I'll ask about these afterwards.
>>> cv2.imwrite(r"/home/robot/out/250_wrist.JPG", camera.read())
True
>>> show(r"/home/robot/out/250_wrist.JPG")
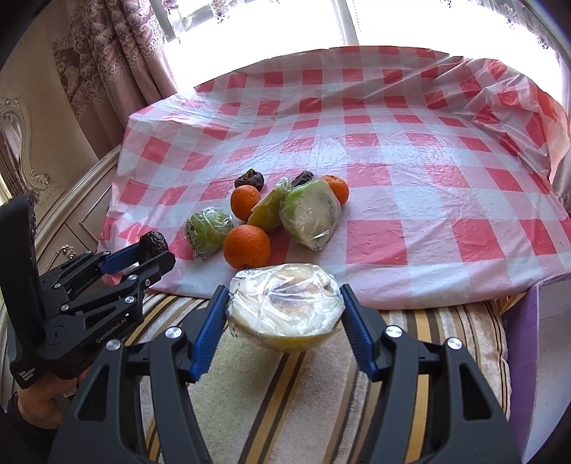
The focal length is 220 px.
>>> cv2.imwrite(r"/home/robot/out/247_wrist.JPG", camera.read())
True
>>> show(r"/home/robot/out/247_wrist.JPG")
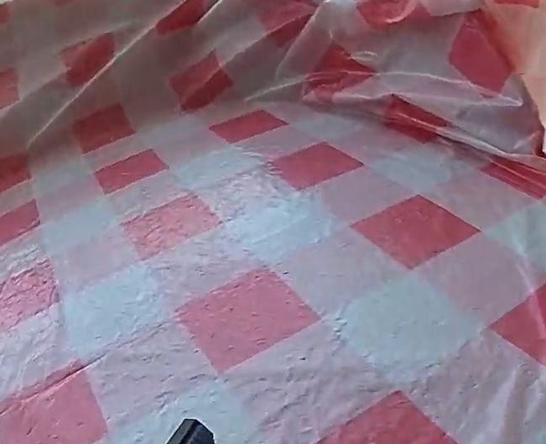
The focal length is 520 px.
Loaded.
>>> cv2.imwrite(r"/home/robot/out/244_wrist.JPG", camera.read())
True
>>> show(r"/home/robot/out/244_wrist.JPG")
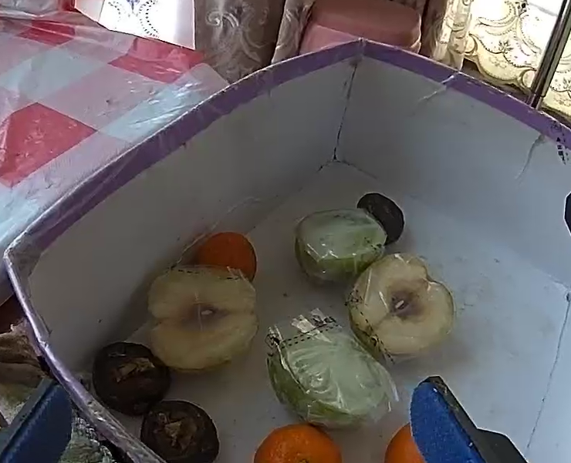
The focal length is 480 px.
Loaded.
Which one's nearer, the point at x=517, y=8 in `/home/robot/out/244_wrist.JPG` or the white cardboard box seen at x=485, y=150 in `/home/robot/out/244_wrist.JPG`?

The white cardboard box seen at x=485, y=150 in `/home/robot/out/244_wrist.JPG`

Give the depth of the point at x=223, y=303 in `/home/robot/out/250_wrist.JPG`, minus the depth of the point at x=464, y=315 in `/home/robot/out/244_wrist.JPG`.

-20.2 centimeters

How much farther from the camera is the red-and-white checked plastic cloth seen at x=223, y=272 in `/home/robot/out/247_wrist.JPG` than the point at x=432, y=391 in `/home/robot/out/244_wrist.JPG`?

18.5 centimeters

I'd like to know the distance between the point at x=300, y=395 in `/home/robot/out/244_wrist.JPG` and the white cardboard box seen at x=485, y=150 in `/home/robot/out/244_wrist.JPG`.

23.7 centimeters

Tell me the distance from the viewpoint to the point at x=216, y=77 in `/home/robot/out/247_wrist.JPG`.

51.5 centimeters

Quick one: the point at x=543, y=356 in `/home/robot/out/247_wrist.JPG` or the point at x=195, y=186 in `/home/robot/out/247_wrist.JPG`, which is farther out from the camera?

The point at x=195, y=186 in `/home/robot/out/247_wrist.JPG`

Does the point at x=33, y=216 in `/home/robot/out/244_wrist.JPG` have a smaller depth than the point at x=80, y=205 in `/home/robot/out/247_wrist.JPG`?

Yes

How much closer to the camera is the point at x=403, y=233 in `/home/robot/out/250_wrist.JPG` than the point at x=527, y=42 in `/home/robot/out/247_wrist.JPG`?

15.9 centimeters

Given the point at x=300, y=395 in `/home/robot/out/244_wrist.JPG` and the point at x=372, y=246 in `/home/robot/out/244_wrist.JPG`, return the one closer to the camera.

The point at x=300, y=395 in `/home/robot/out/244_wrist.JPG`

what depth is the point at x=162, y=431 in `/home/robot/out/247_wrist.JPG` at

20.1 centimeters

